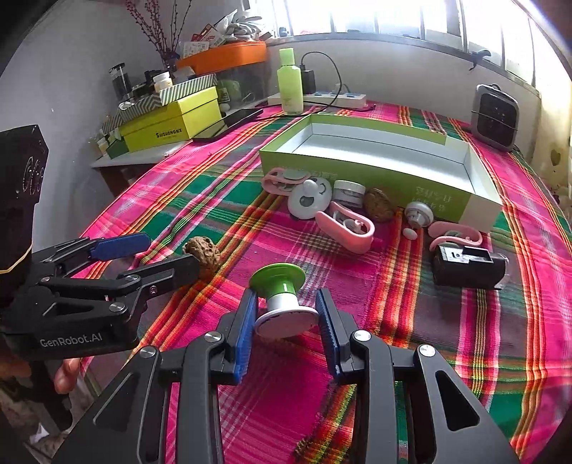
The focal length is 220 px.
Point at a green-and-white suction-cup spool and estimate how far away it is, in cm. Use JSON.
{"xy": [282, 303], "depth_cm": 10.4}
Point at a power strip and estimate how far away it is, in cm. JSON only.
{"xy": [336, 98], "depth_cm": 42.6}
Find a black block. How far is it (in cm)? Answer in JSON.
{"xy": [468, 266], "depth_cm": 10.6}
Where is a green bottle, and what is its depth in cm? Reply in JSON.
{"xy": [290, 82], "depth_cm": 36.5}
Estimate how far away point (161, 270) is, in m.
0.108
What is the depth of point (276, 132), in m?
0.341
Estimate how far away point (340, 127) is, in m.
0.282
